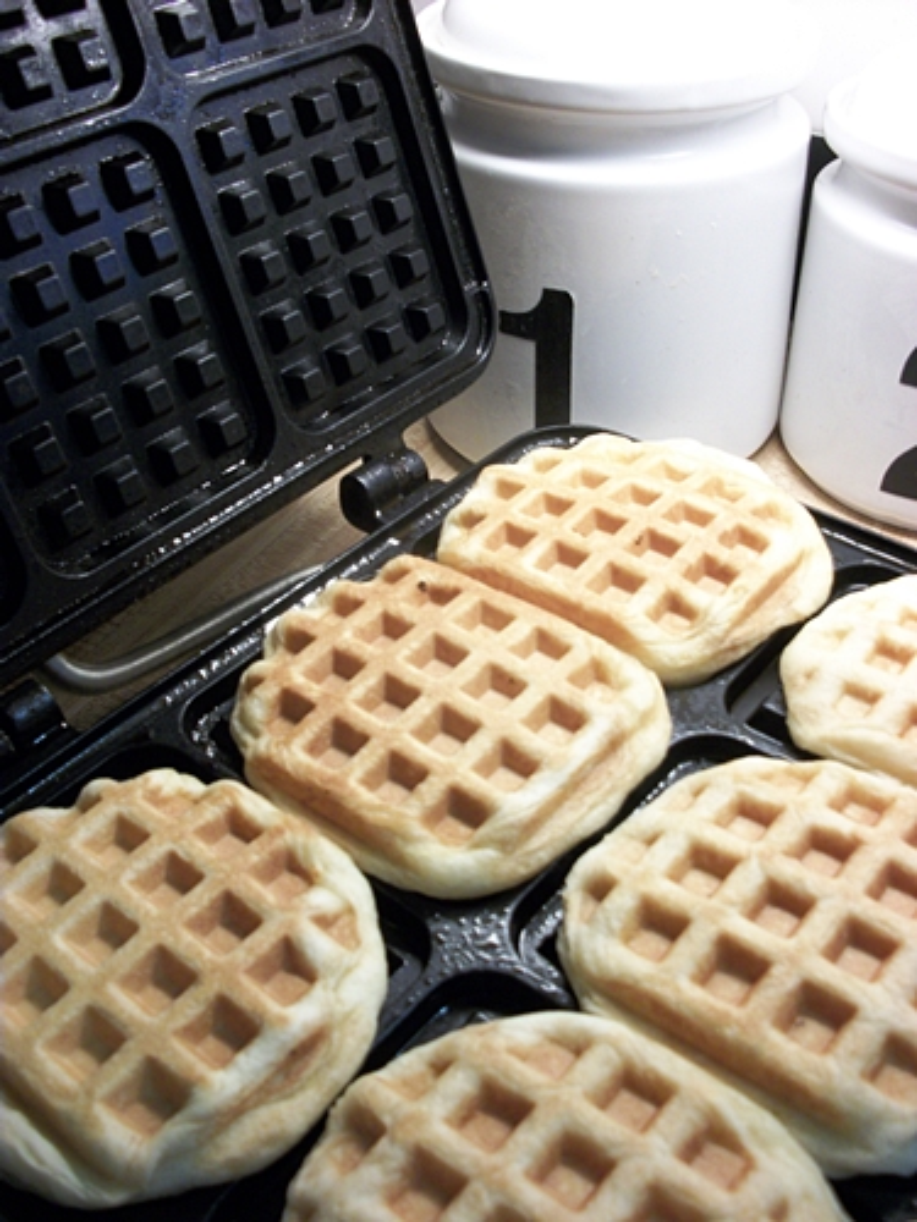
[request] Estimate the camera's range to the waffle iron hinge near x=385, y=487. Answer in millimeters. Return JSON.
[reply] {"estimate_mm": 502}
[request] Depth reading at the pale waffle near x=443, y=727, in millimeters? Return JSON.
[reply] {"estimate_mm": 437}
[request] Of the point at x=742, y=155 and the point at x=64, y=384, is the latter farther from the camera? Return JSON.
[reply] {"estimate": false}
